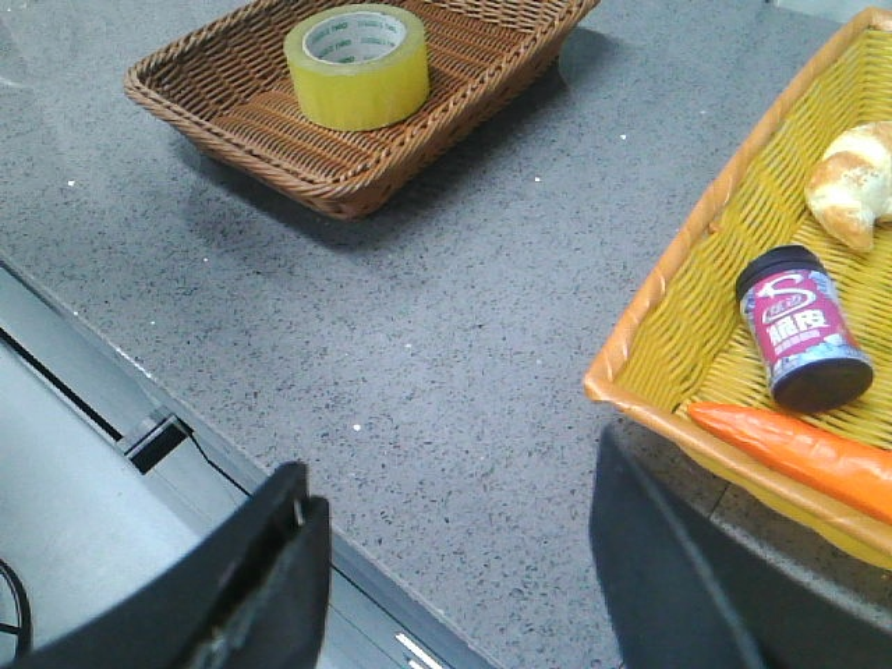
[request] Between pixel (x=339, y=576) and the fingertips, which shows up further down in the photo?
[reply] Pixel (x=339, y=576).
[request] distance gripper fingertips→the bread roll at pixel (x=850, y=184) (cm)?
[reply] About 40.5 centimetres.
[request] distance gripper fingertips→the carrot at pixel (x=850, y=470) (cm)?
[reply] About 26.5 centimetres.
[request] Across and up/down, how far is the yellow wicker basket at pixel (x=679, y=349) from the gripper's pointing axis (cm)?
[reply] Right 12.1 centimetres / down 7.2 centimetres.
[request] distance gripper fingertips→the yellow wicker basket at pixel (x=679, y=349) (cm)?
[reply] About 27.6 centimetres.
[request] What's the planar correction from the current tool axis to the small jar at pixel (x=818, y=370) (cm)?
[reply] Right 17.7 centimetres / down 7.0 centimetres.
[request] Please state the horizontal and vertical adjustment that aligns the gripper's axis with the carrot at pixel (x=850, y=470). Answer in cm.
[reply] Right 17.8 centimetres / down 10.1 centimetres.
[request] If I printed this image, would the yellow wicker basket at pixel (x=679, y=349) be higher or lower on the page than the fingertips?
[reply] Higher.
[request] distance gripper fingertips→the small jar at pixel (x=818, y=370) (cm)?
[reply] About 28.2 centimetres.
